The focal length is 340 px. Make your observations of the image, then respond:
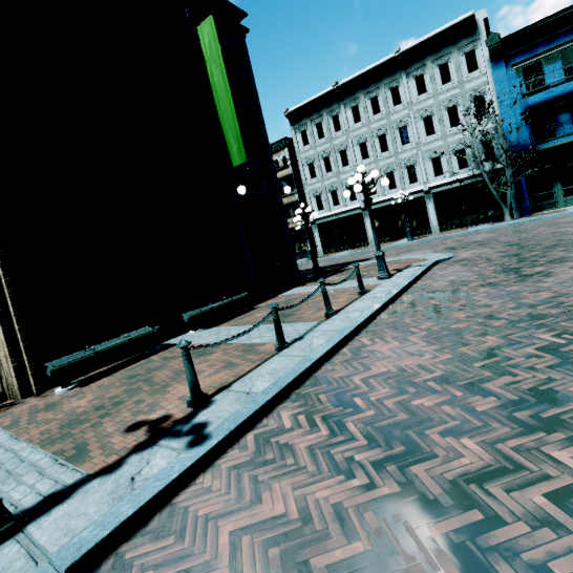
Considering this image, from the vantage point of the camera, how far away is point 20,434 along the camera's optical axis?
488 centimetres

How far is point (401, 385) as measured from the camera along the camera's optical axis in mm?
4153

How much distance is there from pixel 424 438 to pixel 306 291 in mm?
9122

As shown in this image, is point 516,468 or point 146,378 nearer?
point 516,468

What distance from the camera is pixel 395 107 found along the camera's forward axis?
83.3 ft

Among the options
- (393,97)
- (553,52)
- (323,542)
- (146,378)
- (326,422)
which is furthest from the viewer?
(393,97)

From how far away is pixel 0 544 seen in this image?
2672 millimetres

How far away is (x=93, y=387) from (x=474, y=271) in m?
9.86

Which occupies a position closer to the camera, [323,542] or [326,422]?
[323,542]

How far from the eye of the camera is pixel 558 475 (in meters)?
2.46

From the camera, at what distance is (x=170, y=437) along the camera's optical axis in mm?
3808

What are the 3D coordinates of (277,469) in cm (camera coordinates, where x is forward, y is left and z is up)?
(312, 9, -164)

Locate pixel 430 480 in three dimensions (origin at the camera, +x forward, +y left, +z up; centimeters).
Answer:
(264, -106, -143)

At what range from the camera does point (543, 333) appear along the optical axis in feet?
15.5

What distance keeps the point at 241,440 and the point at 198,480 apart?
0.63m

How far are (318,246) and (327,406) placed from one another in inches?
1113

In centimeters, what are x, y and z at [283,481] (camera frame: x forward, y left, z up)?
(295, 3, -164)

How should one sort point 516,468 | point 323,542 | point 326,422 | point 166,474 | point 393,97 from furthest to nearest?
point 393,97
point 326,422
point 166,474
point 516,468
point 323,542

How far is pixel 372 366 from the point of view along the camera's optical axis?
4858mm

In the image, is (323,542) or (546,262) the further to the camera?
(546,262)

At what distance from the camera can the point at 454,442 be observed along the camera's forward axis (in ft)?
9.80

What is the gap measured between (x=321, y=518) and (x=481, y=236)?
62.0 feet

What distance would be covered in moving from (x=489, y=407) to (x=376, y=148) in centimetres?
2710
